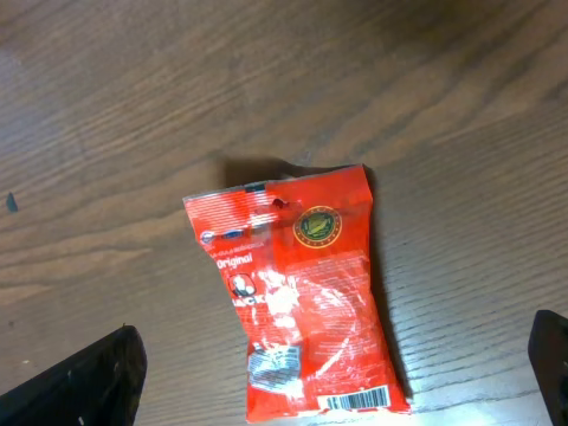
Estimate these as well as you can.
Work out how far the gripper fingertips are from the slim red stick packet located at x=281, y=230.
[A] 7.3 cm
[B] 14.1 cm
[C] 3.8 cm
B
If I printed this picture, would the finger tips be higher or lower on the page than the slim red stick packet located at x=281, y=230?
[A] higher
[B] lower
B
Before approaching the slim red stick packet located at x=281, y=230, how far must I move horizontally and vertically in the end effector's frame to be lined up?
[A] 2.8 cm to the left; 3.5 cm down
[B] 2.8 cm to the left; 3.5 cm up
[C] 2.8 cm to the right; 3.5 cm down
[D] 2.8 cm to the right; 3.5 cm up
A
